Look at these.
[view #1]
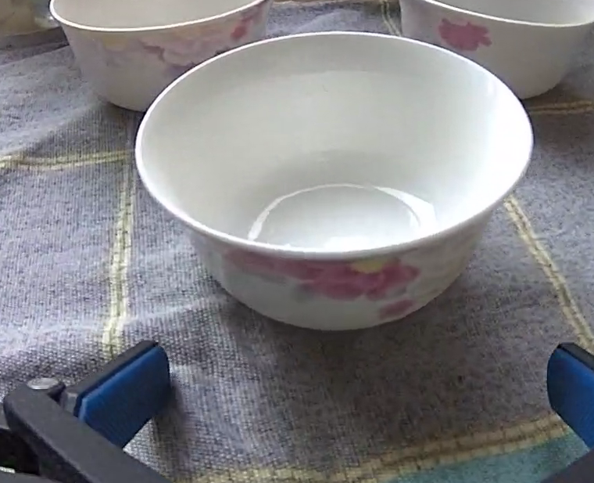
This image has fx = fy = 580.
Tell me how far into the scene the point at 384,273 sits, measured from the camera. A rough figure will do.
about 128 mm

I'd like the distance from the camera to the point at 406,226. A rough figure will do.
about 188 mm

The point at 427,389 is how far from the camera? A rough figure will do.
about 155 mm

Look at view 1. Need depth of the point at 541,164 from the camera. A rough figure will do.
about 234 mm

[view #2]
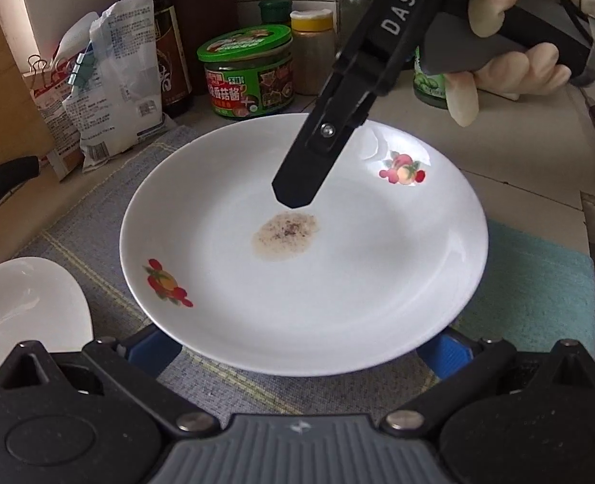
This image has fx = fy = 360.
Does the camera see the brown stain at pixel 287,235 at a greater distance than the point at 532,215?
no

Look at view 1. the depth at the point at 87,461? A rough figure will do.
about 75 mm

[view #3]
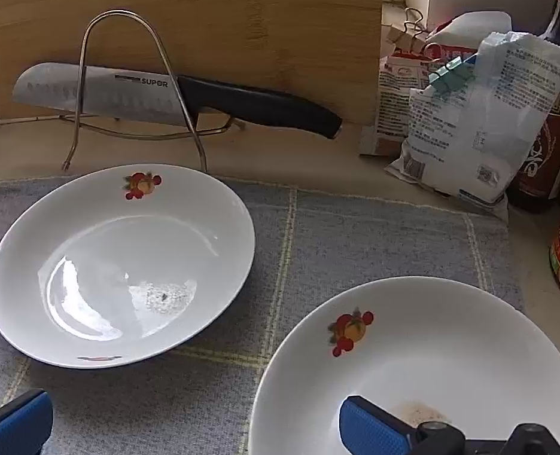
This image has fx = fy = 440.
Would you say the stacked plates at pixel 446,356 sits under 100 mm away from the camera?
no

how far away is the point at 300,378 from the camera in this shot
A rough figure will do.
about 216 mm

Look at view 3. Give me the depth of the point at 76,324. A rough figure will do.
about 254 mm

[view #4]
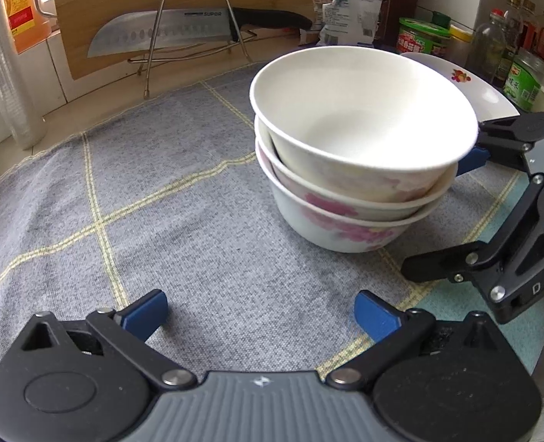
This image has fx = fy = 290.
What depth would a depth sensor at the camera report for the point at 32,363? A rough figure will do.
about 45 mm

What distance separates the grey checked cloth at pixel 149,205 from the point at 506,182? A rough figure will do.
about 334 mm

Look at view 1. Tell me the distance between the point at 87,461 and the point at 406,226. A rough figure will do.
about 136 mm

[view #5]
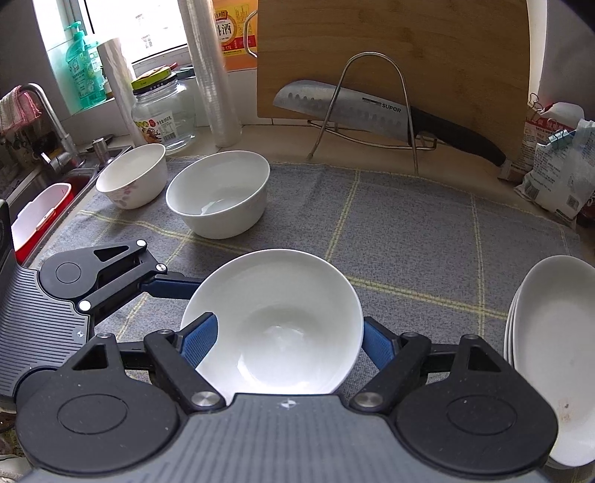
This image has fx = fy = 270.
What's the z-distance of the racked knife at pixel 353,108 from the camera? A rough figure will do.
about 289 mm

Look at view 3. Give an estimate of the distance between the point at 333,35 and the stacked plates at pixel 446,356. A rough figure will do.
about 239 mm

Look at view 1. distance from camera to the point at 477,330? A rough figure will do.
about 171 mm

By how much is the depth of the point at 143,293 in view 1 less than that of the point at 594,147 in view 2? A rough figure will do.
112 mm

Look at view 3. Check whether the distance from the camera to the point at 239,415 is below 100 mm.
no

